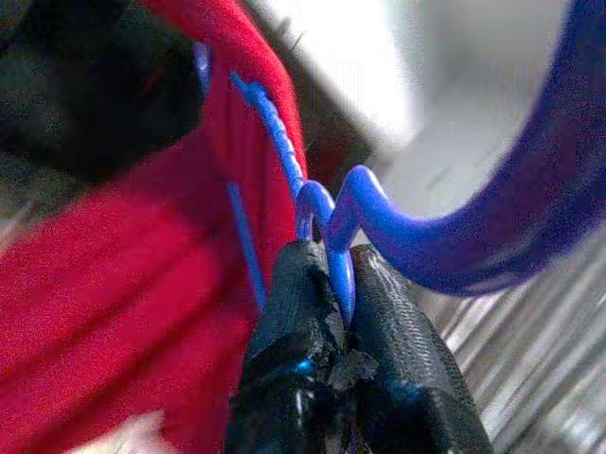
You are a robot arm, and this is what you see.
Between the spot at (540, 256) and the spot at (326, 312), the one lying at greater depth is the spot at (326, 312).
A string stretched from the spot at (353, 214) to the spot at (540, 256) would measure 27mm.
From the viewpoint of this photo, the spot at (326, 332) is 63mm away.
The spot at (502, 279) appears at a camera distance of 48mm.
